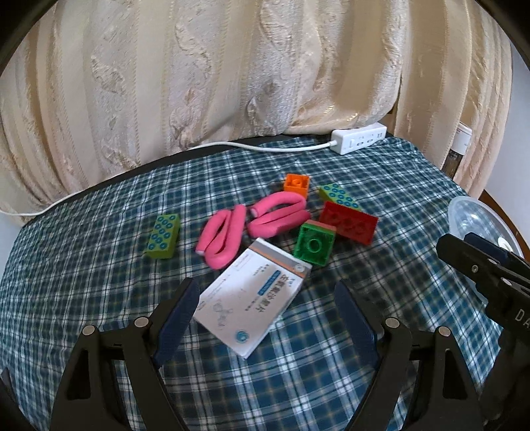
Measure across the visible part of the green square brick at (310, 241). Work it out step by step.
Actual size: about 3.3 cm
Edges: (297, 238), (332, 248)
Apparent size = sqrt((332 - 297)^2 + (248 - 238)^2) = 36 px
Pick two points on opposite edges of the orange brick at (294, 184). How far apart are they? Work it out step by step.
Actual size: about 3.5 cm
Edges: (283, 183), (308, 187)
Apparent size = sqrt((308 - 283)^2 + (187 - 183)^2) = 25 px
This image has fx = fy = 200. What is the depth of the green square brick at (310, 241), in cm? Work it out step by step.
Distance = focal length * actual size / apparent size = 200 * 3.3 / 36 = 18.3 cm
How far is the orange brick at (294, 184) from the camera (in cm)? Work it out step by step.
Distance = focal length * actual size / apparent size = 200 * 3.5 / 25 = 28.0 cm
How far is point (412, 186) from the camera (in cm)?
29.4
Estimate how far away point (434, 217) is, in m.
0.238
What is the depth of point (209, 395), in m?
0.117
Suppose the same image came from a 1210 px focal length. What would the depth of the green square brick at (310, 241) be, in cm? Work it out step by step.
Distance = focal length * actual size / apparent size = 1210 * 3.3 / 36 = 110.9 cm
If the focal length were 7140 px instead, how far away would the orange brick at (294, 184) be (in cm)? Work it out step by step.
Distance = focal length * actual size / apparent size = 7140 * 3.5 / 25 = 999.6 cm
